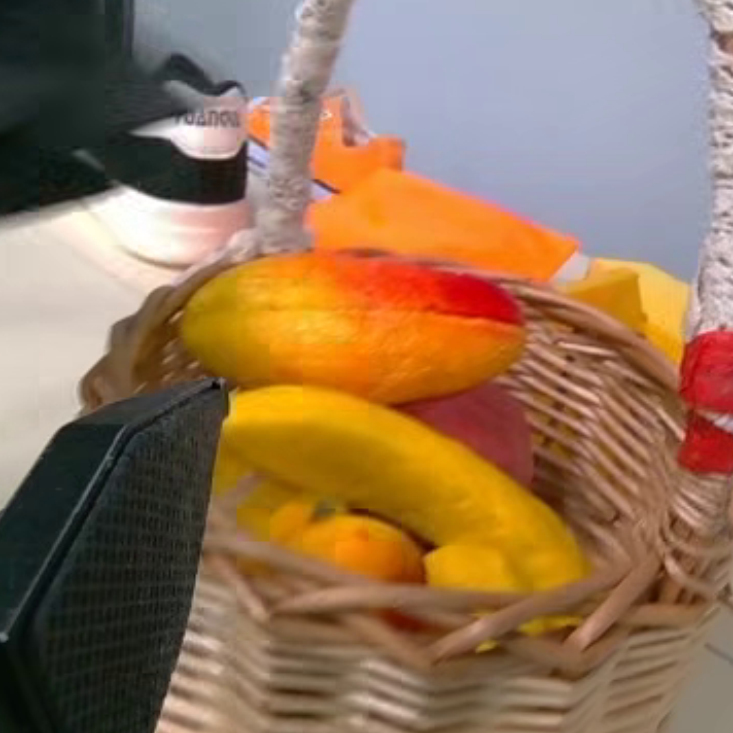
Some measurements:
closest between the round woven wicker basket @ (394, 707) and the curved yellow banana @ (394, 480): round woven wicker basket
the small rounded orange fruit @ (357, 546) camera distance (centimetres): 23.6
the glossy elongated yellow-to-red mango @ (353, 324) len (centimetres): 11.5
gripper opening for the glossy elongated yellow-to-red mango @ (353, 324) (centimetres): 4.4
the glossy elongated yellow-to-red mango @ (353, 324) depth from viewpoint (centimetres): 25.4
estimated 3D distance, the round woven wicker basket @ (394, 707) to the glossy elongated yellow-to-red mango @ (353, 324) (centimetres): 11.8
